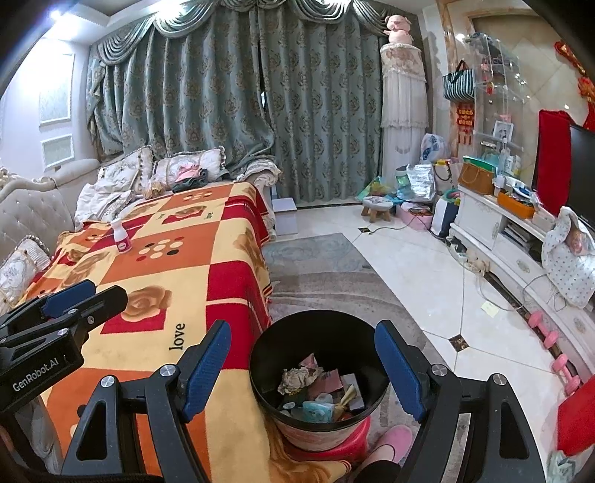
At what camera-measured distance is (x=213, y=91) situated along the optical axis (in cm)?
141.1

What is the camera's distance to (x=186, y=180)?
131.5cm

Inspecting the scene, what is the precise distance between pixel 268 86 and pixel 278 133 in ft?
1.53

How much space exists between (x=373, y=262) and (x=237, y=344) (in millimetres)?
1137

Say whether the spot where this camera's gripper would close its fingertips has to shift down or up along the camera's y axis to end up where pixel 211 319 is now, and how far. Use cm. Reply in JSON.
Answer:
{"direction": "down", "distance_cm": 5.0}

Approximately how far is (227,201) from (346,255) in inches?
32.26

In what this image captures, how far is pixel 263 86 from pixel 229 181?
3.198 ft

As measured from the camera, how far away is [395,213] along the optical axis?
1841 mm

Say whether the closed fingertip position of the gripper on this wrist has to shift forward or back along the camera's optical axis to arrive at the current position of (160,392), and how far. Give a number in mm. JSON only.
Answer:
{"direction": "back", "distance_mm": 69}

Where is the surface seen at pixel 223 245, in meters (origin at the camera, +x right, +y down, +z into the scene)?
(-0.186, -0.047, 0.543)

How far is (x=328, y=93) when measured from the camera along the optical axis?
1687 millimetres

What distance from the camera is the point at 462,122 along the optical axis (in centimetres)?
128.8

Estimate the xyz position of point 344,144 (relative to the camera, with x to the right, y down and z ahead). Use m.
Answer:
(0.439, -1.169, 1.988)

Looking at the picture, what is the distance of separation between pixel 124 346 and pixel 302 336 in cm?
31.5

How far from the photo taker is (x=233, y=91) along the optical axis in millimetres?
1483

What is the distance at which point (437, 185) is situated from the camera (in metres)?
1.59

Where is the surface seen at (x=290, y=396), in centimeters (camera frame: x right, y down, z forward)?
(-1.6, 24.5, 37.7)

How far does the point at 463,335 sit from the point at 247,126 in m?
2.08

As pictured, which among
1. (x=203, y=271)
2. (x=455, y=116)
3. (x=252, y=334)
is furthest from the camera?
(x=455, y=116)

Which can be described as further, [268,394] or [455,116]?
[455,116]

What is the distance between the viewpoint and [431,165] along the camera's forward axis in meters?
1.57

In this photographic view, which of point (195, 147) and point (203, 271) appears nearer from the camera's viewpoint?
point (203, 271)

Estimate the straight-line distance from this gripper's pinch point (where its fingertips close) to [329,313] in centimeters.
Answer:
24.6

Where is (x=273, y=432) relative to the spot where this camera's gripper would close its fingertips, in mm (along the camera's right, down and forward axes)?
(-37, 194, 123)

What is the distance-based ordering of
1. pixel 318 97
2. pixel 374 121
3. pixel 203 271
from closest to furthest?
pixel 203 271, pixel 318 97, pixel 374 121

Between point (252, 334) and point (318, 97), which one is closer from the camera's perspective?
point (252, 334)

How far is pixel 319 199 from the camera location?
2257mm
